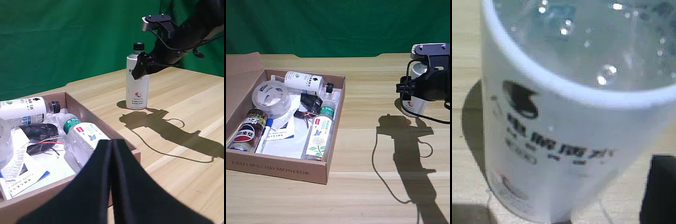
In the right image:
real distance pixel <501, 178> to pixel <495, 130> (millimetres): 47
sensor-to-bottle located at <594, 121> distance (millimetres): 112
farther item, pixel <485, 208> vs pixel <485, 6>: pixel <485, 208>
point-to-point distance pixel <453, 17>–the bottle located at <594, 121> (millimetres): 197
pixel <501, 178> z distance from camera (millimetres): 194
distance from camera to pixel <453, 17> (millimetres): 283
